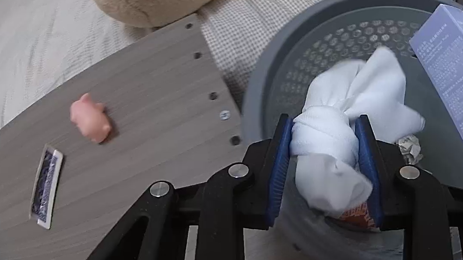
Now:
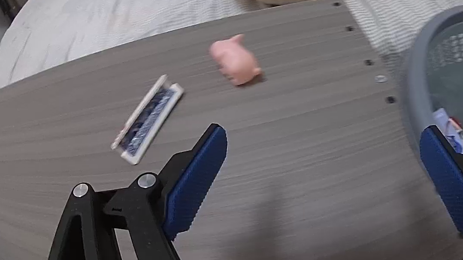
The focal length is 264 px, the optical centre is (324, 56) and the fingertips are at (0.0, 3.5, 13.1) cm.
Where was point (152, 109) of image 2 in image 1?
[46, 176]
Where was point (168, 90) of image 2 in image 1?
[52, 156]
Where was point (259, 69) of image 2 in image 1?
[108, 126]
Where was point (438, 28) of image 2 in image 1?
[294, 35]
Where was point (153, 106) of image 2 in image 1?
[46, 174]
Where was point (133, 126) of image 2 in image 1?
[37, 194]
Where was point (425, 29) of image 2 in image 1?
[272, 43]
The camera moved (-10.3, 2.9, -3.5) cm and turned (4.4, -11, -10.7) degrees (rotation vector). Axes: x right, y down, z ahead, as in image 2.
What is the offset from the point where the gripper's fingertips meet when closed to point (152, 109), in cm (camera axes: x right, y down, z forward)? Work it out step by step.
In image 1: (46, 176)
Lens distortion: too large to triangulate
Estimated depth ≈ 19.6 cm
Right of the camera ≈ -15.3 cm
Down from the camera ≈ 4.7 cm
Offset = (right, down, depth) - fingertips = (-15.3, 4.7, 19.6) - (0.0, 3.5, 13.1) = (-15.3, 1.2, 6.5) cm
Between the fingers? no
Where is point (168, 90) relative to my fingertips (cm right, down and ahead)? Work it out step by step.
In image 1: (52, 156)
Lens distortion: too large to triangulate
Estimated depth ≈ 21.6 cm
Right of the camera ≈ -14.6 cm
Down from the camera ≈ 3.2 cm
Offset = (right, down, depth) - fingertips = (-14.6, 3.2, 21.6) - (0.0, 3.5, 13.1) = (-14.6, -0.3, 8.5) cm
Between the fingers? no
